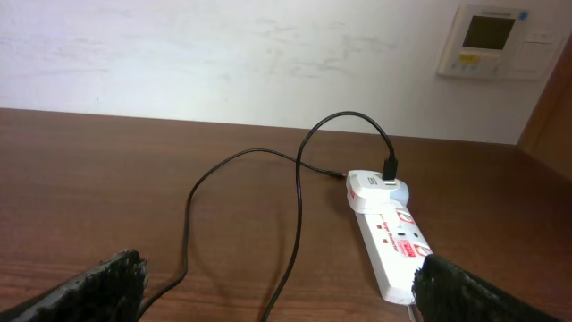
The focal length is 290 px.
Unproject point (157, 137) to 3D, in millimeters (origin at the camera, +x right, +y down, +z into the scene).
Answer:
(-235, -43, 540)

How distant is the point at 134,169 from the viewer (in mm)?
442

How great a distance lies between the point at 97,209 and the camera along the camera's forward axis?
35.8cm

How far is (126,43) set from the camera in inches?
21.18

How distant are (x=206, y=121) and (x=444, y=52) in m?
0.50

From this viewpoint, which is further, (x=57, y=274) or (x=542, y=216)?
(x=542, y=216)

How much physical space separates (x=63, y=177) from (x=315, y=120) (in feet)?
1.48

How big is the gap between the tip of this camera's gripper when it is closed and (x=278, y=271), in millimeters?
221

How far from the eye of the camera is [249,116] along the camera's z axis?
616 mm

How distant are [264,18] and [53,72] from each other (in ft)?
1.40

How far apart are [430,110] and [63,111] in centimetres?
77.2

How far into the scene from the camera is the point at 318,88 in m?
0.59

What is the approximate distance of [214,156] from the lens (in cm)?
49.8

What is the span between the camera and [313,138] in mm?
594

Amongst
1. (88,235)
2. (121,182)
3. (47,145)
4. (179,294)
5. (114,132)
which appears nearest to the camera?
(179,294)

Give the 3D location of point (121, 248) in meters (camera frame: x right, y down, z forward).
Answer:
(-0.174, 0.094, 0.309)

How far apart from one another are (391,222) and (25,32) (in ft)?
2.29

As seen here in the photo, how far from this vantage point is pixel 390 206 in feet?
1.15

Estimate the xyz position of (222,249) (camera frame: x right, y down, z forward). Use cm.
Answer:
(-6.8, 9.8, 32.1)

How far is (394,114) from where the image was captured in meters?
0.62

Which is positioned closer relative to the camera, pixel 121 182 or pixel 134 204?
pixel 134 204

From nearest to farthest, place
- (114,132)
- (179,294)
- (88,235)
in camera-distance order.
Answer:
(179,294)
(88,235)
(114,132)

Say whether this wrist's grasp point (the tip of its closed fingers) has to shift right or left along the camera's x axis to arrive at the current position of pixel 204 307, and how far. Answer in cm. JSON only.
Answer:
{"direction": "left", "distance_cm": 7.1}

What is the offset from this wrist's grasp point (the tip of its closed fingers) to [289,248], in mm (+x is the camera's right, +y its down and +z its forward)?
(7, 65, 236)

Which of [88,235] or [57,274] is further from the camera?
[88,235]

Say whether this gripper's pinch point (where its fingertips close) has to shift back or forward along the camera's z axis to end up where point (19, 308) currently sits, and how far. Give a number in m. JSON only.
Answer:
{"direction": "back", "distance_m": 0.036}

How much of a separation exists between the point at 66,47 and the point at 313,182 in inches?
20.56
